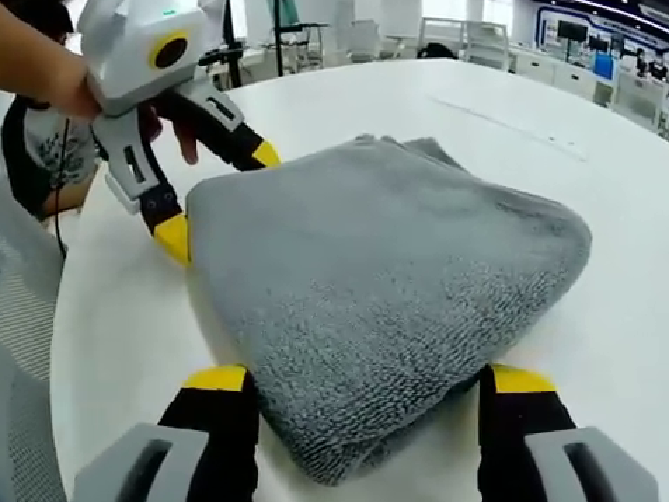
Question: Which one's further back, pixel <455, 340> or pixel <223, 121>?
Answer: pixel <223, 121>

Question: How far from pixel <578, 202> is pixel <455, 340>?
Answer: 0.243 m

Question: Tell which is farther away: pixel <578, 202> or pixel <460, 90>.
Answer: pixel <460, 90>

Question: Using depth, how far is pixel <181, 204> from pixel <551, 410>?
Answer: 0.312 m

Question: closer to camera: pixel <303, 188> or pixel <551, 410>?
Answer: pixel <551, 410>

Question: Pixel <181, 204>: more than 0.1 m from the lens or not? Reply YES or NO.
Answer: YES

Question: Between pixel <223, 121> and pixel <460, 90>, how far is it?
Answer: 0.539 m

